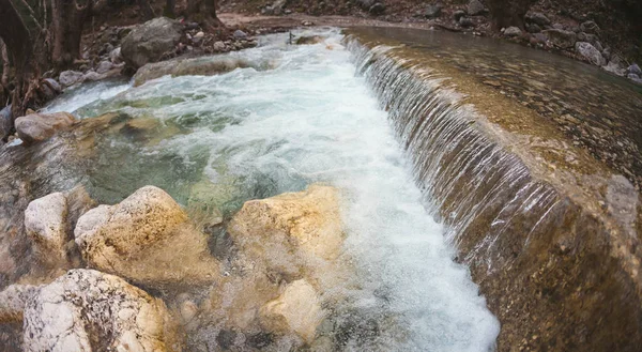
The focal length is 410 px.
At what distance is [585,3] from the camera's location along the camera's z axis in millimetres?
12367

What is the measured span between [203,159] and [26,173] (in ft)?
7.51

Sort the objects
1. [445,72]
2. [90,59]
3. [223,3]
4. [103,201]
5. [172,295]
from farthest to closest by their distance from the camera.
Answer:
[223,3]
[90,59]
[445,72]
[103,201]
[172,295]

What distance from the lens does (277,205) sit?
391cm

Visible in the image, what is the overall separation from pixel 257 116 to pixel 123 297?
4.28m

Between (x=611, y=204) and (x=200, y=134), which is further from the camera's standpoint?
(x=200, y=134)

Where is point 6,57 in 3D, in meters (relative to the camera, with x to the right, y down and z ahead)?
(-6.69, -2.53, 8.76)

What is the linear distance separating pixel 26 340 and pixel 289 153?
3448 mm

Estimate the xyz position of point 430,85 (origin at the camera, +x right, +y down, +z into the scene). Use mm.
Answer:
(1411, -1170, 5289)

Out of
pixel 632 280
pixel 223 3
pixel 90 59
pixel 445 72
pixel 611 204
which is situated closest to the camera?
pixel 632 280

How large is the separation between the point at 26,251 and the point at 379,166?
383 cm

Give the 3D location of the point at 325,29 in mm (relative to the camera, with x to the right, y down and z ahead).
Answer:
(146, -4433, 12430)

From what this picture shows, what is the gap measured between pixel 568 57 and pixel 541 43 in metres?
1.04

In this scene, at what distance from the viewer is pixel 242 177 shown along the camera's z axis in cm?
499

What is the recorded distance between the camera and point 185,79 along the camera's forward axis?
29.0ft

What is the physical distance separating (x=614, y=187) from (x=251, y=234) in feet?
9.58

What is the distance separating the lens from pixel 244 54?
10.3 m

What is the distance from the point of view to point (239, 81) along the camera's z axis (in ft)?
28.0

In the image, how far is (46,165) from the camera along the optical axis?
543 cm

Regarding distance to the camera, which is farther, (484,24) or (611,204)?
(484,24)

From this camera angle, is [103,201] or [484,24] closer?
[103,201]

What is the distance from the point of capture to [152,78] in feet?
29.6

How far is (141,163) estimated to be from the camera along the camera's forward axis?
5.40 meters
